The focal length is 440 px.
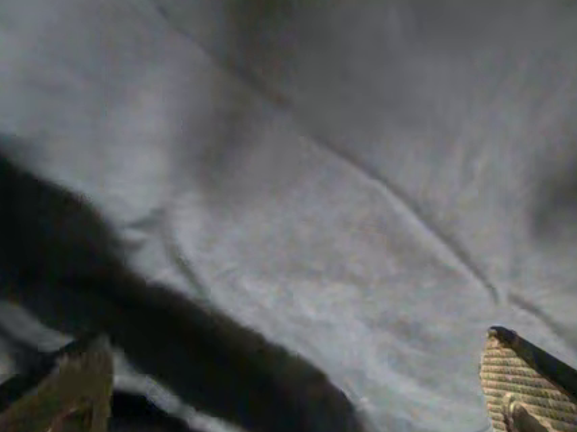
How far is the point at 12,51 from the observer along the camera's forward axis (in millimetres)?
115

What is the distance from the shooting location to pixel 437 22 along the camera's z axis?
3.57 inches

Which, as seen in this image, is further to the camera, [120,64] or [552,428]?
[120,64]

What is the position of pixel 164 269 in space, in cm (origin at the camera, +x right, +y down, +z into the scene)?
(-4.5, 1.9, 16.0)

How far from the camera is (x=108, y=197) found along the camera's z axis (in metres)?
0.143

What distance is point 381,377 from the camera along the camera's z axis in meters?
0.173

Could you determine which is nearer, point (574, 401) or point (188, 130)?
point (574, 401)

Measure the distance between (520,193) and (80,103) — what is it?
120mm

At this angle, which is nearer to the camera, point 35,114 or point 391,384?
point 35,114

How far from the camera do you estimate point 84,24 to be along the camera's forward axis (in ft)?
0.348

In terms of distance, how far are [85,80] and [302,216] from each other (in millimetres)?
70

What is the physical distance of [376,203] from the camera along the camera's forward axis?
12.2cm

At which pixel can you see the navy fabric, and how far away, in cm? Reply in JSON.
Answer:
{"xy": [377, 166], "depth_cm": 11.5}

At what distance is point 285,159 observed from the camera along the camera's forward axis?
0.119 meters

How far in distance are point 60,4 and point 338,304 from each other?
11.8 centimetres

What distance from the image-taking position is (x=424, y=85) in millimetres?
99

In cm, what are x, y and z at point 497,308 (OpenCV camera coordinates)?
(6.6, 2.9, 13.8)
